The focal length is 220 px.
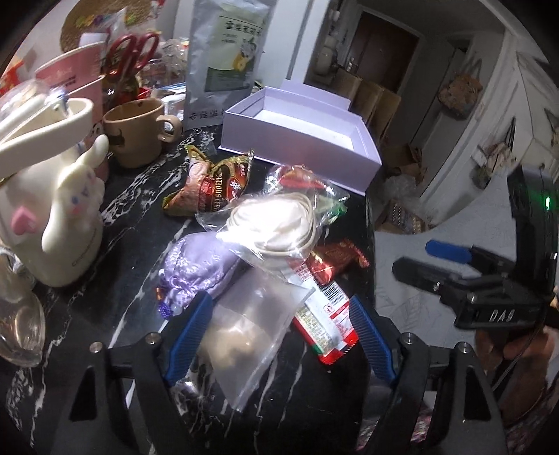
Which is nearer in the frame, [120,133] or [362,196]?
[120,133]

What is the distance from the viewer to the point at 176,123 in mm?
205

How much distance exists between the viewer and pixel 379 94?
0.507 metres

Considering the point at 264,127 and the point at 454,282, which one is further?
the point at 264,127

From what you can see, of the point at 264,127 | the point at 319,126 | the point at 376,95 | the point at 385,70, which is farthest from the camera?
the point at 385,70

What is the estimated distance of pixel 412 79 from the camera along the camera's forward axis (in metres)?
1.998

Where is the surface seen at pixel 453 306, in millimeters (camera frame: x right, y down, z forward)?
(96, 38, 84)

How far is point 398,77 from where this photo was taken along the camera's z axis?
86.43 inches

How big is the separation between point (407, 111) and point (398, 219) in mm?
2203

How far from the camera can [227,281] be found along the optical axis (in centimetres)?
13.3

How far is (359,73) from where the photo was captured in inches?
94.32

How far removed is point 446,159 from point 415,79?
1.979 m

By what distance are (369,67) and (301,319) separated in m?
3.621

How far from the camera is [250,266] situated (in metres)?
0.144

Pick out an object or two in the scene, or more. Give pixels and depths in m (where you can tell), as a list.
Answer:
- white rabbit-shaped pot (52,209)
- black marble table (132,224): 0.177 m
- empty lavender box (289,157): 0.272 m
- brown mug (136,137): 0.189 m
- tall silver pouch (227,59): 0.250 m
- bagged white coil (275,224): 0.161 m

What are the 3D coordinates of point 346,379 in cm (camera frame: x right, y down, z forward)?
(5.3, 11.2, 13.5)

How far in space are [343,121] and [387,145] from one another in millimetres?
2636

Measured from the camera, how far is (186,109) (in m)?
0.273
